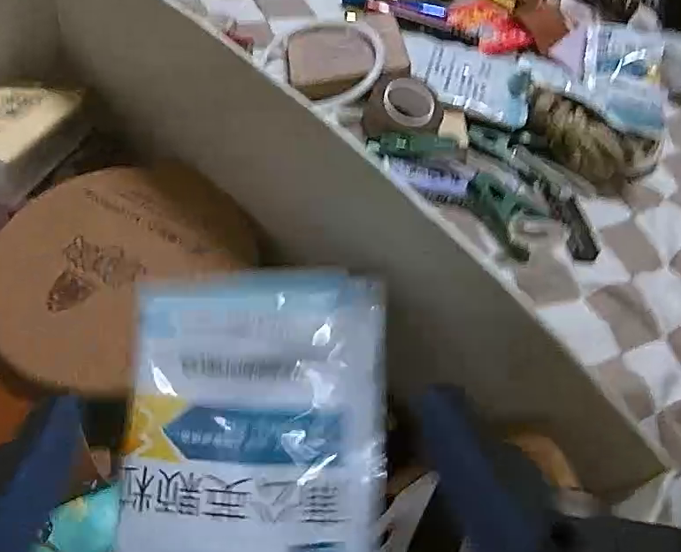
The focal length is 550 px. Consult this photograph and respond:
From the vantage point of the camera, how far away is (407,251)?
0.137m

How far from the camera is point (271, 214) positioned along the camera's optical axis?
7.00 inches

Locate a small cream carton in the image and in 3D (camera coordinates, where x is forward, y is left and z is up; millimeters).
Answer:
(6, 137), at (186, 134, 57)

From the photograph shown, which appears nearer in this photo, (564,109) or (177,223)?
(177,223)

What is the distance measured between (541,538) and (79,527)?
122 millimetres

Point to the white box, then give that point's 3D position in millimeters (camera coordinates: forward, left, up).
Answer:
(164,34), at (163, 57, 82)

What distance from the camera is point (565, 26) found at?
0.394 m

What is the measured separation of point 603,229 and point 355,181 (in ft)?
0.752

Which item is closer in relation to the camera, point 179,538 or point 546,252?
point 179,538

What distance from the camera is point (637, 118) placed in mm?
342

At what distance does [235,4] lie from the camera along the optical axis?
37.0 cm

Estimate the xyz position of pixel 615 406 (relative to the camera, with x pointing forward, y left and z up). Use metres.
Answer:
(0.109, -0.063, -0.029)

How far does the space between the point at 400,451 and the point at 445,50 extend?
0.879ft

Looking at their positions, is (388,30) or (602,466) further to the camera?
(388,30)

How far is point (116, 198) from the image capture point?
0.610 feet

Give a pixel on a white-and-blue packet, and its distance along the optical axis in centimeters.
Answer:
(253, 457), 11.0 centimeters

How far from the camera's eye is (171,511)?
0.334 ft

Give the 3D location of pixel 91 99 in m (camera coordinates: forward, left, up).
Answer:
(0.228, 0.116, 0.084)

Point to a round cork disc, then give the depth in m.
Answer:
(95, 264), 0.167 m

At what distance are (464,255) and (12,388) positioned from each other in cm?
14.0

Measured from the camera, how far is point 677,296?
282 millimetres
